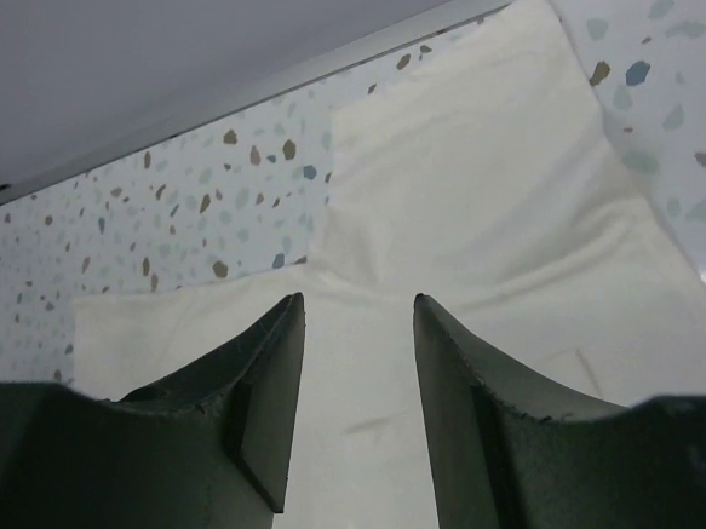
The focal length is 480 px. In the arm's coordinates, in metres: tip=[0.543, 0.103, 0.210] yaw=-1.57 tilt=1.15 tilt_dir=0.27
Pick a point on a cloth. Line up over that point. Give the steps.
Cloth: pixel (486, 196)
Going straight down, the gripper lands at: (510, 326)
Error right in the picture ≈ -0.009 m
Error up in the picture ≈ 0.088 m
Picture right, in the arm's axes = (cos(yaw), sin(yaw)) = (cos(-1.57), sin(-1.57)) = (0.001, -1.000)
Picture up, in the arm's axes = (-sin(yaw), cos(yaw)) = (1.000, 0.001)
Move = error right * picture right + error up * picture up = -0.009 * (0.001, -1.000) + 0.088 * (1.000, 0.001) = (0.088, 0.009) m
Goal = tip + move = (0.543, 0.103) + (0.088, 0.009) = (0.631, 0.112) m
Distance to move = sqrt(0.088^2 + 0.009^2) = 0.088 m
Lined up before the move (within 0.02 m)? 0.088 >= 0.02, so no
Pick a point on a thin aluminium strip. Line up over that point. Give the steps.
Thin aluminium strip: pixel (216, 109)
Going straight down, the gripper lands at: (510, 326)
Error right in the picture ≈ -0.273 m
Error up in the picture ≈ 0.220 m
Picture right, in the arm's axes = (cos(yaw), sin(yaw)) = (cos(-1.57), sin(-1.57)) = (0.001, -1.000)
Picture up, in the arm's axes = (-sin(yaw), cos(yaw)) = (1.000, 0.001)
Move = error right * picture right + error up * picture up = -0.273 * (0.001, -1.000) + 0.220 * (1.000, 0.001) = (0.220, 0.273) m
Goal = tip + move = (0.543, 0.103) + (0.220, 0.273) = (0.763, 0.376) m
Distance to move = sqrt(0.220^2 + 0.273^2) = 0.351 m
Lined up before the move (within 0.02 m)? 0.351 >= 0.02, so no
